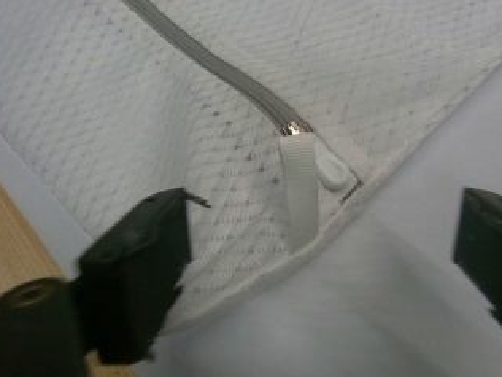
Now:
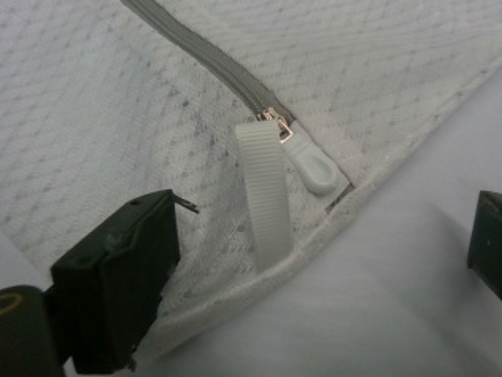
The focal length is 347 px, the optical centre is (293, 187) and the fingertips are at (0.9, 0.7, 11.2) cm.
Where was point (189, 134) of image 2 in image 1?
[223, 144]
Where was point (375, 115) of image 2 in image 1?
[377, 126]
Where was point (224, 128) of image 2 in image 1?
[252, 139]
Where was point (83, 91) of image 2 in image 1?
[137, 113]
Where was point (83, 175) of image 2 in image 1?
[128, 173]
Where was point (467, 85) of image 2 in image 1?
[453, 99]
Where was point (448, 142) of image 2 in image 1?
[438, 145]
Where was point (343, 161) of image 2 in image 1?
[353, 163]
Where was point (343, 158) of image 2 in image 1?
[353, 160]
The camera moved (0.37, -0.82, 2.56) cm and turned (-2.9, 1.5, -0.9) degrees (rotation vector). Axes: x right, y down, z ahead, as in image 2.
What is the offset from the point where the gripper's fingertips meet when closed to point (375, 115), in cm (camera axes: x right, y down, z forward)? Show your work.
In image 1: (377, 126)
Lens distortion: small
With the camera's turn undone = (377, 126) rotated by (2.9, -1.5, 0.9) degrees = (369, 109)
Disparity in x = 369 − 375 = -6 px, too small to triangulate
Depth by eye ≈ 12.3 cm
Right of the camera = (x − centre x) × depth / focal length = (375 − 293) × 12.3 / 347 = 2.9 cm
Down from the camera = (y − centre y) × depth / focal length = (115 − 187) × 12.3 / 347 = -2.6 cm
From the fingertips = (right, down, depth) − fingertips = (2.9, -2.6, 12.3) − (0.9, 0.7, 11.2) = (2.0, -3.3, 1.1) cm
Between the fingers? no
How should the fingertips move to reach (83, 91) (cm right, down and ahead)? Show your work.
In image 1: (137, 113)
Lens distortion: small
With the camera's turn undone = (137, 113) rotated by (2.9, -1.5, 0.9) degrees = (125, 91)
Disparity in x = 125 − 83 = 42 px
Pixels from centre = 125 − 293 = -168 px
Depth = (focal length × move right − pixels from centre × move ahead) / disparity = (347 × 0.37 − (-168) × 2.56) / 42 = (128.39 − (-430.08)) / 42 = 558.47 / 42 = 13.3 cm
Right of the camera = (x − centre x) × depth / focal length = (83 − 293) × 13.3 / 347 = -8.0 cm
Down from the camera = (y − centre y) × depth / focal length = (91 − 187) × 13.3 / 347 = -3.7 cm
From the fingertips = (right, down, depth) − fingertips = (-8.0, -3.7, 13.3) − (0.9, 0.7, 11.2) = (-8.9, -4.4, 2.1) cm
Between the fingers? no
